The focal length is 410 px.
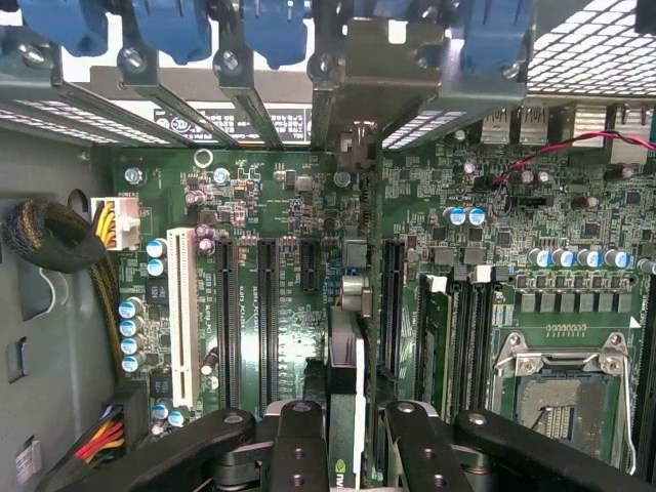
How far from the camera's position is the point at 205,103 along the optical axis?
107 millimetres

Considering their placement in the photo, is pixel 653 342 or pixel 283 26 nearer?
pixel 283 26

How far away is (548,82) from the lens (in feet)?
0.477

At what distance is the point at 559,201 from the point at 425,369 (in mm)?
109

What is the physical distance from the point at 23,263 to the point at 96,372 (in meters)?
0.071

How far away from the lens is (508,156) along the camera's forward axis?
0.198 meters

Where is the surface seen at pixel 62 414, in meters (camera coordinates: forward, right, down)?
(0.166, -0.110, 0.068)

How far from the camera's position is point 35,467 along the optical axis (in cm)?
15.1

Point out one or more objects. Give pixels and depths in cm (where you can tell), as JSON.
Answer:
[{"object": "metal bracket", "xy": [360, 72], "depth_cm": 8.8}, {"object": "gpu", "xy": [344, 360]}, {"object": "silver processor socket", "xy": [558, 385], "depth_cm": 21.4}]

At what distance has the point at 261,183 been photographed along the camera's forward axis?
0.196m

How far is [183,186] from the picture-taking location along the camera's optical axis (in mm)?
194

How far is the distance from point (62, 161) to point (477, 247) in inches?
7.55

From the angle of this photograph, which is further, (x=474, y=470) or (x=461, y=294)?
(x=461, y=294)

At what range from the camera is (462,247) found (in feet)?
0.667

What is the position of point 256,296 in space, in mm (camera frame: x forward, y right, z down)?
(202, -35, 23)

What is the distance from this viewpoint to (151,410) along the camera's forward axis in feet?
0.664

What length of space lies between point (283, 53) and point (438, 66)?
0.110ft

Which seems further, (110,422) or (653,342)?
(653,342)
